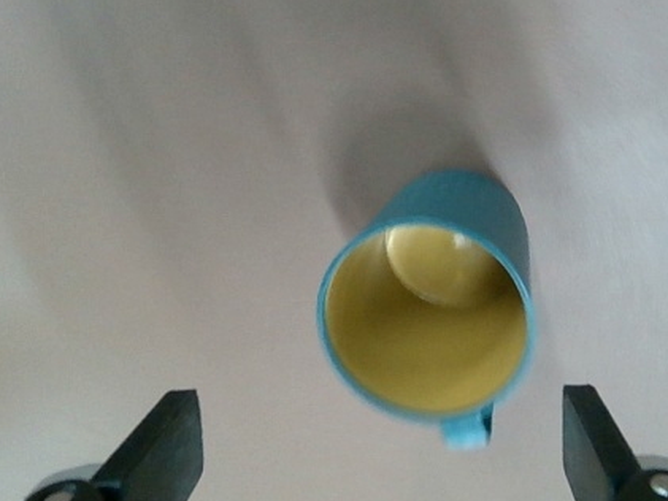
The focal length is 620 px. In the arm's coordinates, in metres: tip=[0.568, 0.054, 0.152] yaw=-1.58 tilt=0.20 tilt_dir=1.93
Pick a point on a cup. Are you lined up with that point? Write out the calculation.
Cup: pixel (424, 306)
Going straight down, the gripper lands at: (452, 242)
Offset right in the picture ≈ -0.012 m
Offset up in the picture ≈ -0.030 m
Picture right, in the arm's axes = (cos(yaw), sin(yaw)) = (cos(-1.58), sin(-1.58)) = (-0.009, -1.000)
Picture up, in the arm's axes = (-sin(yaw), cos(yaw)) = (1.000, -0.009)
Move = offset right × picture right + offset up × picture up = -0.012 × (-0.009, -1.000) + (-0.030) × (1.000, -0.009) = (-0.030, 0.012) m
Goal = tip + move = (0.568, 0.054) + (-0.030, 0.012) = (0.538, 0.066) m
Length of the move = √((-0.030)² + 0.012²) = 0.032 m
Lined up (within 0.02 m)? 0.032 ≥ 0.02, so no
